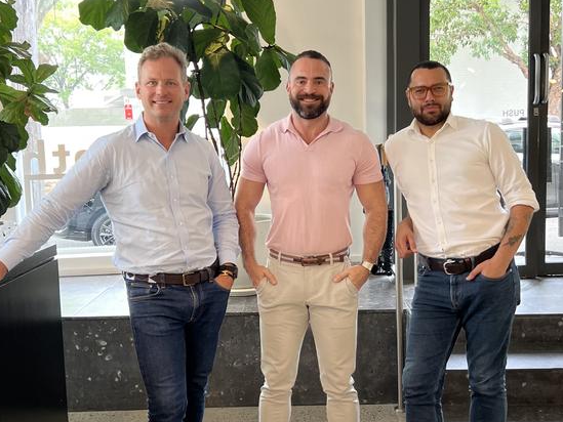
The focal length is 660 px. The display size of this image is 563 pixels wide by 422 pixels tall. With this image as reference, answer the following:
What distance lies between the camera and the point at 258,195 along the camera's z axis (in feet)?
7.85

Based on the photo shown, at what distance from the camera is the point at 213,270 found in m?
2.16

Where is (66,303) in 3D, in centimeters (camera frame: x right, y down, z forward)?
(-120, 52, 369)

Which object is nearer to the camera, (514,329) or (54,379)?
(54,379)

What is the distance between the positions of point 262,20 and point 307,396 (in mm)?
1863

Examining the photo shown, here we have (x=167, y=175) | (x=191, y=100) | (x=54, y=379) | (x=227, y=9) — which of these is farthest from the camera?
(x=191, y=100)

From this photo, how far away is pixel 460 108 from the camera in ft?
13.4

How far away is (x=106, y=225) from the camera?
4.79 metres

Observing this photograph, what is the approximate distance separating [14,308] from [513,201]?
1.69 metres

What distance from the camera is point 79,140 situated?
465 cm

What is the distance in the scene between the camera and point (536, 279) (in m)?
4.15

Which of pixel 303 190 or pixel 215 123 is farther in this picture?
pixel 215 123

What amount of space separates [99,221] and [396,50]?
95.6 inches

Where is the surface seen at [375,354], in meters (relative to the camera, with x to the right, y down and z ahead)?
(0.47, 0.72, 3.28)

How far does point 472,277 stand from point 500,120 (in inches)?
87.8

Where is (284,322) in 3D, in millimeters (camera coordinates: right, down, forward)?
(11, 393, 2326)

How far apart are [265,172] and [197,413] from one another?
2.84 feet

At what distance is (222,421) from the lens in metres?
3.16

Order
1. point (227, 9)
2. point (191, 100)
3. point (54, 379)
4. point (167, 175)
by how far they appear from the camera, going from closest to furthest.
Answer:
point (167, 175) → point (54, 379) → point (227, 9) → point (191, 100)

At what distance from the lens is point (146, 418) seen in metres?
3.22

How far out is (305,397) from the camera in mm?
3302

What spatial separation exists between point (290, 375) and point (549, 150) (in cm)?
262

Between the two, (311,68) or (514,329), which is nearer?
(311,68)
